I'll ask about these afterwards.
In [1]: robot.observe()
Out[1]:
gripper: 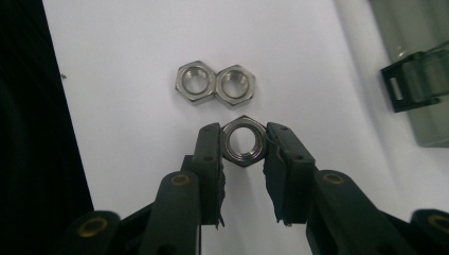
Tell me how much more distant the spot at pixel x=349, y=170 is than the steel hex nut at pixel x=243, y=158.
~3.3 cm
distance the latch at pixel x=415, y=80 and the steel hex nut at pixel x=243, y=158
~9.5 cm
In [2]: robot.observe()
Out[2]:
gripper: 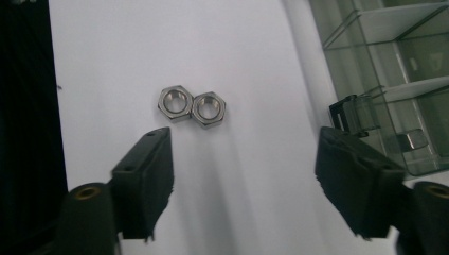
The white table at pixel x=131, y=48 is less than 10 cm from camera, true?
no
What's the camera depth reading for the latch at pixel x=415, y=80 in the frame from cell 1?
~11.3 cm
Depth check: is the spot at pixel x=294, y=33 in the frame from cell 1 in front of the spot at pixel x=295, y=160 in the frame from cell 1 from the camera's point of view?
no
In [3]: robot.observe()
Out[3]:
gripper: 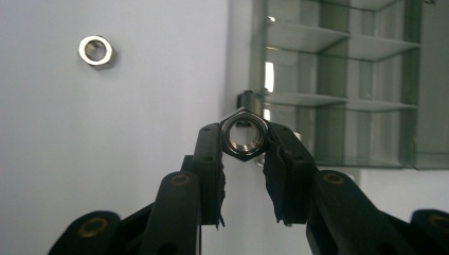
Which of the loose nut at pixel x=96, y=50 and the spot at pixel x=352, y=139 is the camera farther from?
the spot at pixel x=352, y=139
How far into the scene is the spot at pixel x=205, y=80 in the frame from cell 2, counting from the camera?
~16.1 cm
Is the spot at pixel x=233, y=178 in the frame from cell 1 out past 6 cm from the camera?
yes
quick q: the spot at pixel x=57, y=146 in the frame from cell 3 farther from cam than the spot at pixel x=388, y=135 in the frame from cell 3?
no
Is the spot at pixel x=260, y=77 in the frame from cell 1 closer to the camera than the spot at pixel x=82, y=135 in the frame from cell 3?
yes
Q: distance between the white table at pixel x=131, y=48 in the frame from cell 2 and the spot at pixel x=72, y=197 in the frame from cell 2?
~12.7 cm
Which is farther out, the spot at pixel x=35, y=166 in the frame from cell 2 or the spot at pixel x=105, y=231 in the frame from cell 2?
the spot at pixel x=35, y=166 in the frame from cell 2
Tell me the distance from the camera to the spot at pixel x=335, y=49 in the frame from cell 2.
~16.0 cm
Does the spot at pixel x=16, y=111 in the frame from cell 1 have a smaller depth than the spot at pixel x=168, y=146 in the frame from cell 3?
yes
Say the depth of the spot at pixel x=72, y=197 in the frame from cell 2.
~6.1 cm
